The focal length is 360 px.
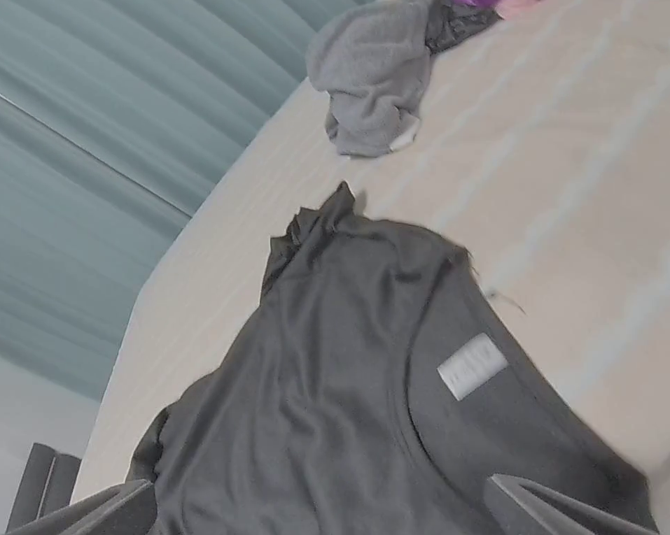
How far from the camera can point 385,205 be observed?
33.2 cm

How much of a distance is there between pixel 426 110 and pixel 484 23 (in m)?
0.151

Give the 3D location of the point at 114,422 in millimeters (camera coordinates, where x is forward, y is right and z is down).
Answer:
(683, -496, 340)

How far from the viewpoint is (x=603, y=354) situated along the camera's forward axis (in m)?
0.137

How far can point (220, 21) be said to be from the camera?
1.243 metres

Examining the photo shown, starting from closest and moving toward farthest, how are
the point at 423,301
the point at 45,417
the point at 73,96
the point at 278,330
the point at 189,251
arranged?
the point at 423,301 < the point at 278,330 < the point at 189,251 < the point at 73,96 < the point at 45,417

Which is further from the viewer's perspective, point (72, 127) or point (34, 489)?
point (34, 489)

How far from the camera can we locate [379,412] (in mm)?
202

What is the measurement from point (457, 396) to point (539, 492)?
101 millimetres

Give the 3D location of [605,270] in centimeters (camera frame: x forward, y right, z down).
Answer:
(15.6, 13.3, -0.1)

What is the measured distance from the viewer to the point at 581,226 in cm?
17.9

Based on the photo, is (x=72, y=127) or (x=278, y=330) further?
(x=72, y=127)

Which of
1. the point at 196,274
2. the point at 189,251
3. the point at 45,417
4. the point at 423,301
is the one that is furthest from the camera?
the point at 45,417

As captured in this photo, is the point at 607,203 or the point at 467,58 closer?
the point at 607,203

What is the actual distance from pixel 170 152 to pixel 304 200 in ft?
4.137

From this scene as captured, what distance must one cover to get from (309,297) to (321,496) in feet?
0.588

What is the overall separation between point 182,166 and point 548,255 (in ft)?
5.276

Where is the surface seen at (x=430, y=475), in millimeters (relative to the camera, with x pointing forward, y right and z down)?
(154, 47, 98)

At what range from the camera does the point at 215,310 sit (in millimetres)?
526

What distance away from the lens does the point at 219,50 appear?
4.267 ft

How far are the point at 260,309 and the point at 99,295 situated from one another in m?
1.807

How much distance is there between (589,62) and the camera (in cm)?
23.1

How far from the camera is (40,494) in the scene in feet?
4.816
